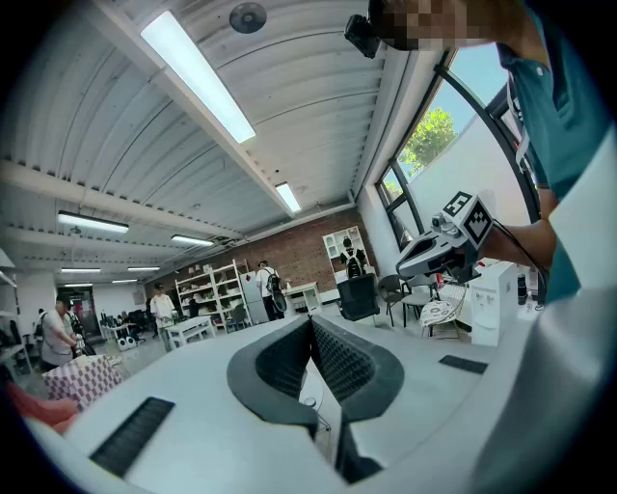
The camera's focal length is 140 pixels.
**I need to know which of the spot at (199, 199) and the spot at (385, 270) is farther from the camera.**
the spot at (385, 270)

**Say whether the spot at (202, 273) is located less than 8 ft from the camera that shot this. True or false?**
false

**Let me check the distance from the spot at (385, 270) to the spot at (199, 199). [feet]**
roughly 17.0 ft

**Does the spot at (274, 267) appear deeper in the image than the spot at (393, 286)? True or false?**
true

